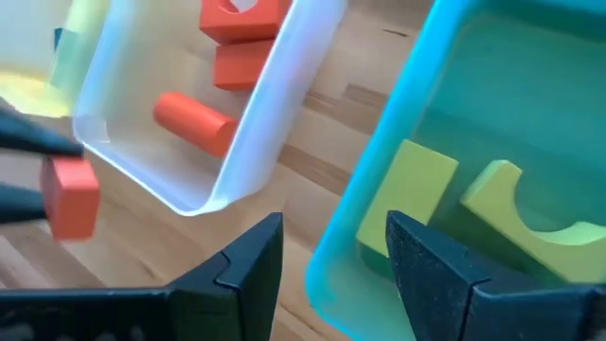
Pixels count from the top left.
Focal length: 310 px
If the end effector should aim straight at the red-orange bar block @ (187, 118), what in-plane move is needed? Answer in a sentence. Answer: Pointing the fingers straight at the red-orange bar block @ (187, 118) calls for a shift of 9.5cm to the left and 1.5cm up.
How far forward along the gripper's axis does the red-orange bar block @ (187, 118) sit relative to the gripper's fingertips? Answer in a sentence. Answer: The red-orange bar block @ (187, 118) lies ahead of the gripper tips, along the gripper axis, by 11.9cm.
